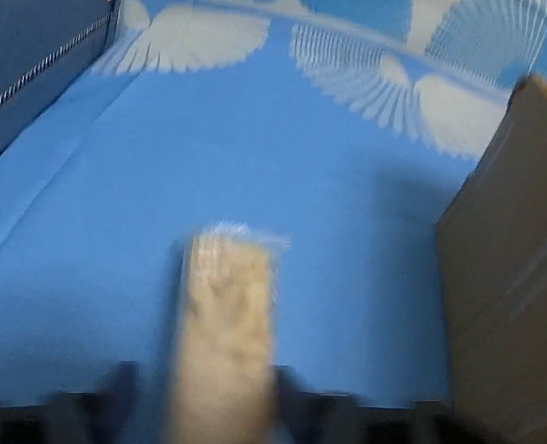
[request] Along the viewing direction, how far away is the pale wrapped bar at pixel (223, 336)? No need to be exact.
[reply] ~14 centimetres
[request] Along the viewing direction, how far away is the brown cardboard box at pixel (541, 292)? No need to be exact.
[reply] ~14 centimetres
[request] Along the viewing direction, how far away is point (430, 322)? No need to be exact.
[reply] ~21 centimetres
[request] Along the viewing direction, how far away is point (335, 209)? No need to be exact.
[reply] ~26 centimetres
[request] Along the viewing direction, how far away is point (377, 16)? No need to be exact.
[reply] ~42 centimetres
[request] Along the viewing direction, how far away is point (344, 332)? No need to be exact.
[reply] ~20 centimetres
